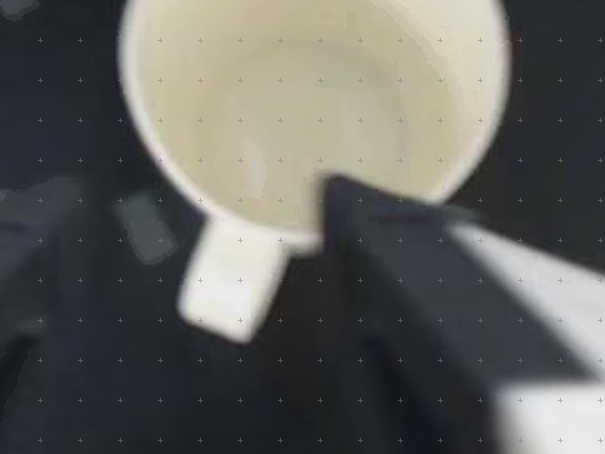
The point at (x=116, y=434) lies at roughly 33 cm from the camera.
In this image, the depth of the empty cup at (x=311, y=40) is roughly 35 cm.
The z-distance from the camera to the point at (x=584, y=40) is 36 cm.
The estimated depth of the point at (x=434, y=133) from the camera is 31 cm.
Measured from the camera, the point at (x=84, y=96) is 35 cm away.
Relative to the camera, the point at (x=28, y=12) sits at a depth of 35 cm.
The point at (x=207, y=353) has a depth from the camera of 34 cm.
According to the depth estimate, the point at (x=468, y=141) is 27 cm from the camera.
